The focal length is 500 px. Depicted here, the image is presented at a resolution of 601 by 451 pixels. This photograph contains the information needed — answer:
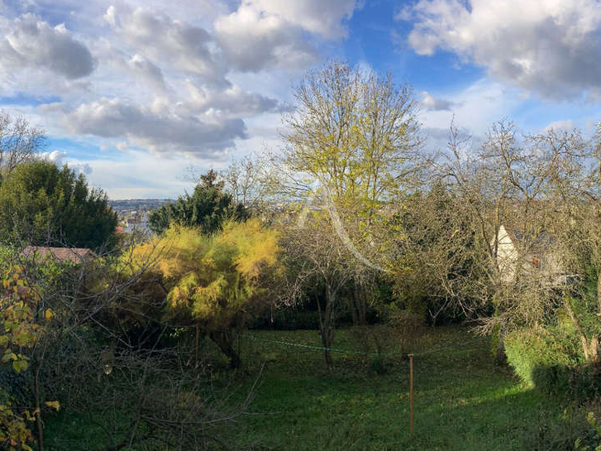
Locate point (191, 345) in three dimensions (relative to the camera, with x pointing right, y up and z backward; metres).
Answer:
(-2.31, -2.57, -10.92)

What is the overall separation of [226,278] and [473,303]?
5.90m

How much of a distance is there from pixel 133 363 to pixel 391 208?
10037 millimetres

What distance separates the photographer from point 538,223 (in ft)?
33.5

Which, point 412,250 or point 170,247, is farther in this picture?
point 412,250

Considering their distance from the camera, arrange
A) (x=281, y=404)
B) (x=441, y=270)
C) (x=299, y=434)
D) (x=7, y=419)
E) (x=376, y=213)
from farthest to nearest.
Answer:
(x=376, y=213), (x=441, y=270), (x=281, y=404), (x=299, y=434), (x=7, y=419)

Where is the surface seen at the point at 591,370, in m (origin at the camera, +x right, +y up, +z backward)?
(5.19, -2.58, -8.47)

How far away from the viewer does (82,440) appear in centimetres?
731

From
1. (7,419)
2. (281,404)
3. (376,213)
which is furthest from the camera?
(376,213)

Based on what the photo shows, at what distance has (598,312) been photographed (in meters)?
8.88

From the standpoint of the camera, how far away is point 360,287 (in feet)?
49.8

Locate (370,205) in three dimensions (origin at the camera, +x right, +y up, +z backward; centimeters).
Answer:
(206, 58, -1426)

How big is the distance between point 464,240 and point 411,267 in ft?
5.74

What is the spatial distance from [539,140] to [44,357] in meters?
9.13

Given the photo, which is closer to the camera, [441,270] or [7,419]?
[7,419]

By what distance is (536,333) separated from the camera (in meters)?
9.58

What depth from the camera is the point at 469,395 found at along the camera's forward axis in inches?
387

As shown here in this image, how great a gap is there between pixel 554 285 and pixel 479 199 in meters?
2.47

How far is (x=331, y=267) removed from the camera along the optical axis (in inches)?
506

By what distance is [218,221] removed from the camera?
20.5 metres

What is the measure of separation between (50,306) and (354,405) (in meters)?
6.10

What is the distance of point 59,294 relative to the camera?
17.2 feet

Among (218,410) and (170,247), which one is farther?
(170,247)
